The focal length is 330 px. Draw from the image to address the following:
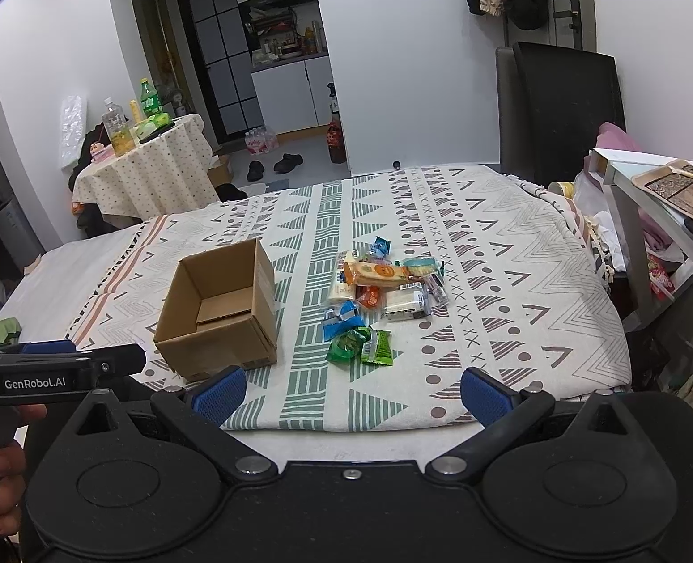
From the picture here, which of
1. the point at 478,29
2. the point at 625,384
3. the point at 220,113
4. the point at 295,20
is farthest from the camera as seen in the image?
the point at 220,113

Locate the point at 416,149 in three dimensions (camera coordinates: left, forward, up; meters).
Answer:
(-0.385, 1.728, 0.738)

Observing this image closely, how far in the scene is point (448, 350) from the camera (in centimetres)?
42.3

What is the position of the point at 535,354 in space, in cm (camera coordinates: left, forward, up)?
(-24.4, 37.4, -9.4)

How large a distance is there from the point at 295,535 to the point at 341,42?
178.8 cm

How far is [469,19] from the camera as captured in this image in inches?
47.15

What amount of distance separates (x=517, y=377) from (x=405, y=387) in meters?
0.142

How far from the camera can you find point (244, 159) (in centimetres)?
269.0

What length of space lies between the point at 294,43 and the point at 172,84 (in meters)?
1.360

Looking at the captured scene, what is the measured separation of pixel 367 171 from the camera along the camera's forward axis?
1.839 meters

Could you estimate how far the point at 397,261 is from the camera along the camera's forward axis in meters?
0.578

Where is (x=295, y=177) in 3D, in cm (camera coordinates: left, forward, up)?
(34.1, 215.7, 69.8)

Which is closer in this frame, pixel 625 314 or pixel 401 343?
pixel 401 343

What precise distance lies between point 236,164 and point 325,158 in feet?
2.785

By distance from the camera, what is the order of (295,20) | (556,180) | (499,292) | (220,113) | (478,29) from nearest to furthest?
(499,292)
(556,180)
(478,29)
(295,20)
(220,113)

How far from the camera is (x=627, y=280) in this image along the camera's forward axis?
19.15 inches

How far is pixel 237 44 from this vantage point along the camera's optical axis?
2611mm

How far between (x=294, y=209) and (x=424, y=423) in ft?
2.082

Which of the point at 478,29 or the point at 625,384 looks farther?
the point at 478,29

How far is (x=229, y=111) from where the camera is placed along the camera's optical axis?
312.1 centimetres

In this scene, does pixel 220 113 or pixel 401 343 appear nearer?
pixel 401 343

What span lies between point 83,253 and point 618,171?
1.482m

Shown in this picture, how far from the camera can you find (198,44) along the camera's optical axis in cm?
256.1
